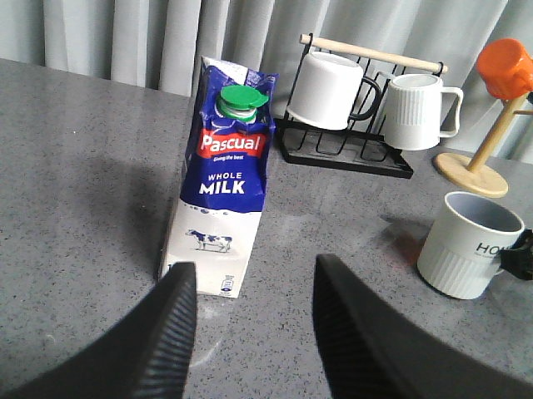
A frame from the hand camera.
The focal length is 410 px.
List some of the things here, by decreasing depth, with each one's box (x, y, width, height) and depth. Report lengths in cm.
- wooden stand: [434, 93, 95, 105]; 76.3 cm
- black dish rack: [276, 33, 171, 146]; 75.4 cm
- orange cup: [476, 38, 57, 62]; 63.9 cm
- white mug: [381, 74, 82, 76]; 60.8 cm
- white mug: [286, 52, 95, 79]; 56.3 cm
- white mug: [417, 191, 108, 108]; 42.5 cm
- blue white milk carton: [159, 57, 118, 241]; 32.3 cm

